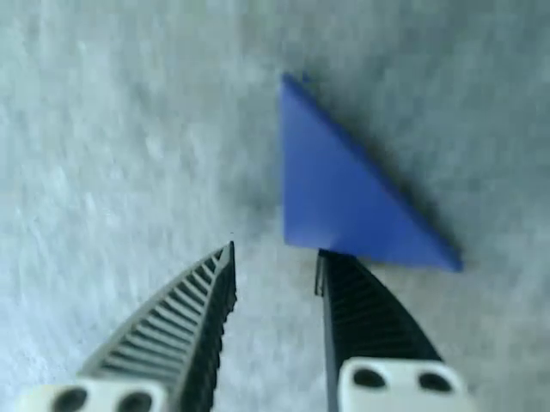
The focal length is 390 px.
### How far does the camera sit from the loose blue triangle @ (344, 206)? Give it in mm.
roughly 120 mm

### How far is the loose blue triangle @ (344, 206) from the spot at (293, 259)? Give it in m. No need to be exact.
roughly 0.04 m

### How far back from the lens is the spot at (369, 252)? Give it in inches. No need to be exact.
roughly 5 in

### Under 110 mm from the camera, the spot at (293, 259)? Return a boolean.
false

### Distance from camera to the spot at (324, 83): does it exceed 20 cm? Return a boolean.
false

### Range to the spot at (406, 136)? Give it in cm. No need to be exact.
roughly 11 cm

